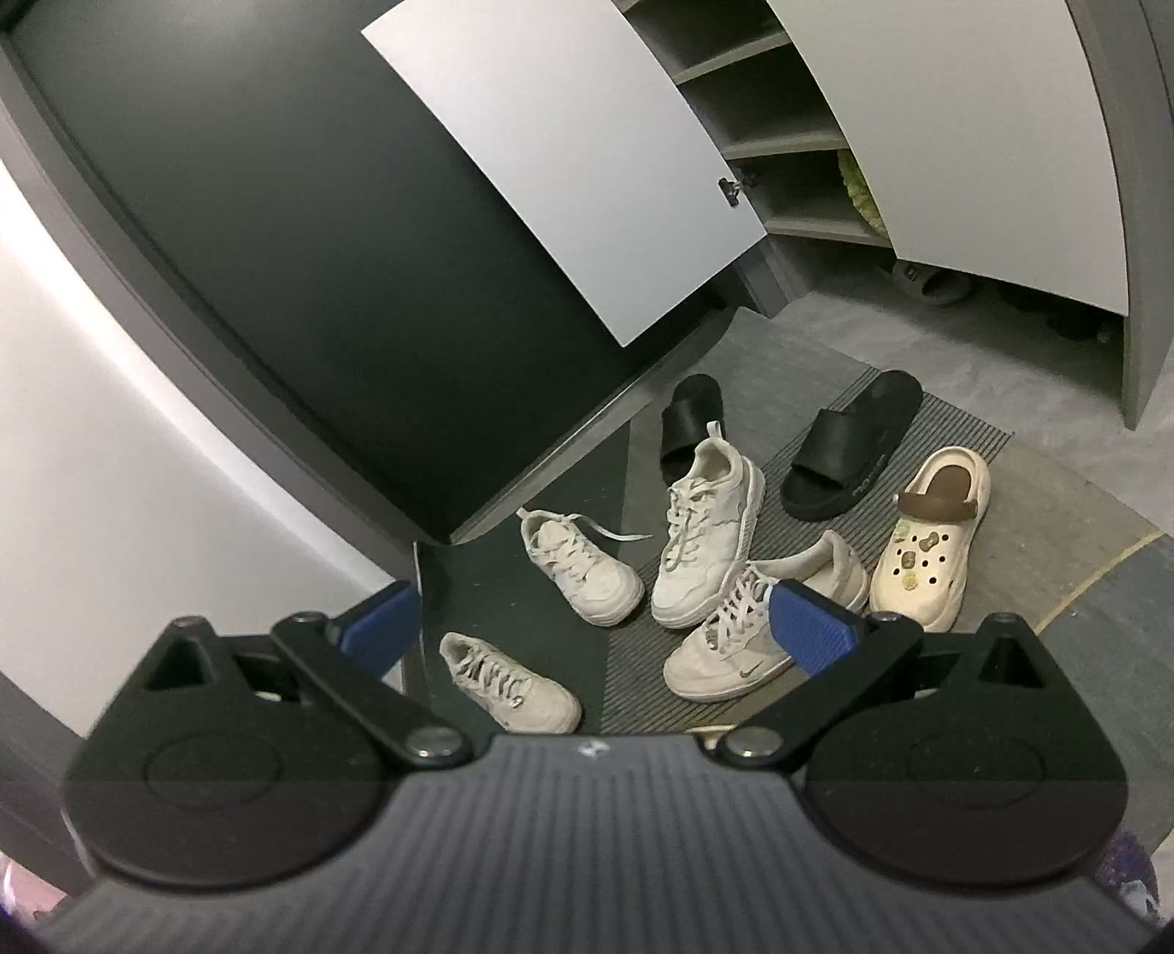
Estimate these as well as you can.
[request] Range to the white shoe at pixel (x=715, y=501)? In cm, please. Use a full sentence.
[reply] Along the camera's viewing axis, the white shoe at pixel (x=715, y=501) is 72.3cm out.
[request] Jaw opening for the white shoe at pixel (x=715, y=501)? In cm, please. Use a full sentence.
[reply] The span of the white shoe at pixel (x=715, y=501) from edge to edge is 12.0cm.
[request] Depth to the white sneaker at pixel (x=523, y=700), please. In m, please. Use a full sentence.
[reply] The white sneaker at pixel (x=523, y=700) is at a depth of 0.717m.
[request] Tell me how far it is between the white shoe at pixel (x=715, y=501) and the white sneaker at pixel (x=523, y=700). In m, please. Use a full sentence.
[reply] The real-world distance between the white shoe at pixel (x=715, y=501) and the white sneaker at pixel (x=523, y=700) is approximately 0.388m.
